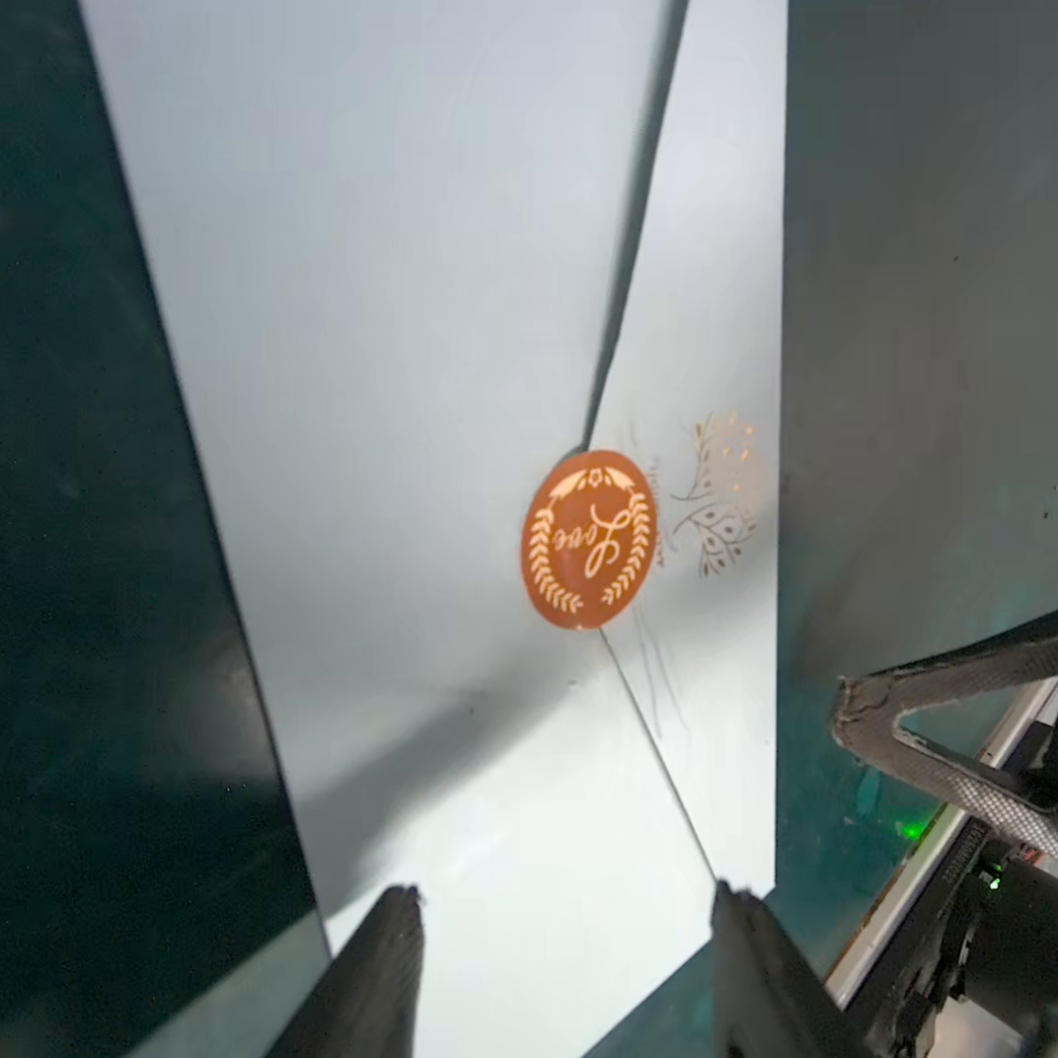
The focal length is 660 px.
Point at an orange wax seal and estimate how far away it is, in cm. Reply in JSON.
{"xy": [586, 554], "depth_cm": 11.6}
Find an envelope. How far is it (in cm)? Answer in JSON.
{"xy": [382, 146], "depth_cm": 8.0}
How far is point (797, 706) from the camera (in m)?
0.18
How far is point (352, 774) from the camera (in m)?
0.10
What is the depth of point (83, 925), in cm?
7.8
